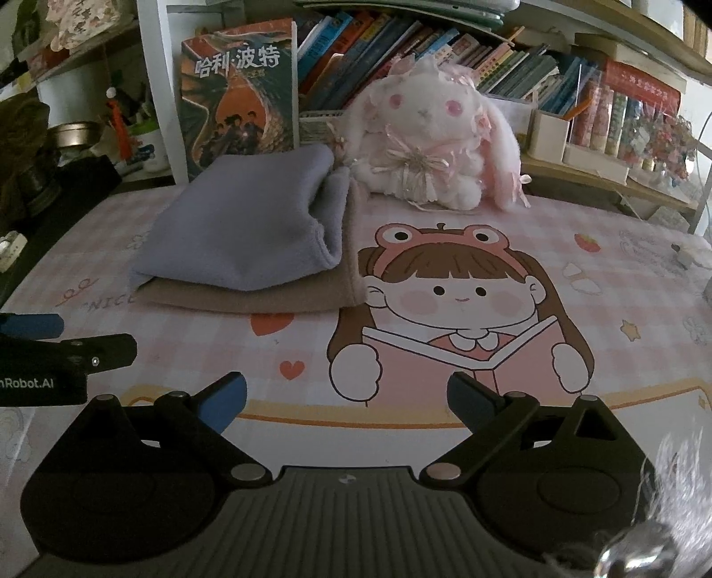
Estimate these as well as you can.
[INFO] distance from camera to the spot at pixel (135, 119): 21.3 inches
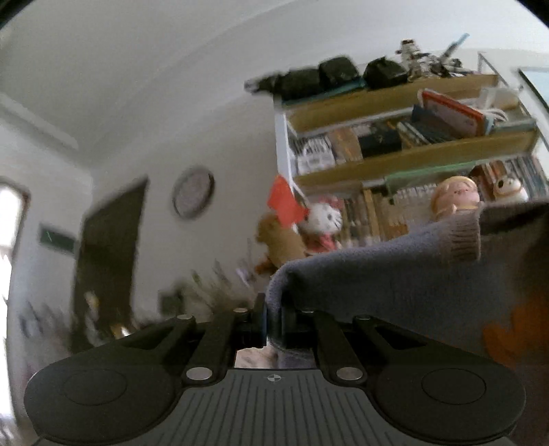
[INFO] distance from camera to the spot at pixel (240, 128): 53.8 inches
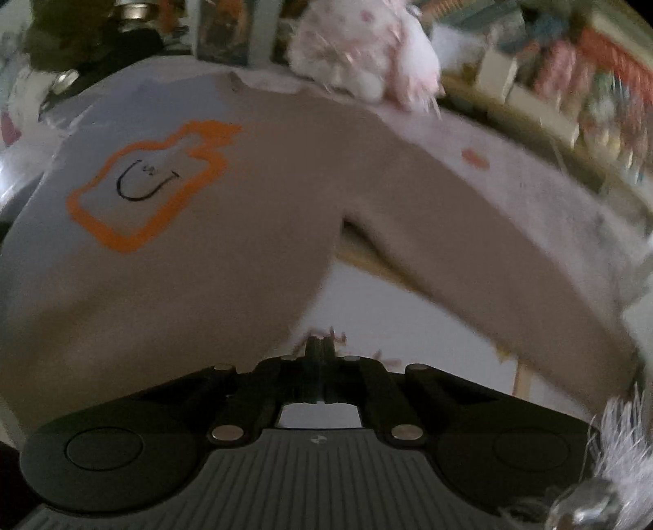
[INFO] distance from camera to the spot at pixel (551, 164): 12.8 inches
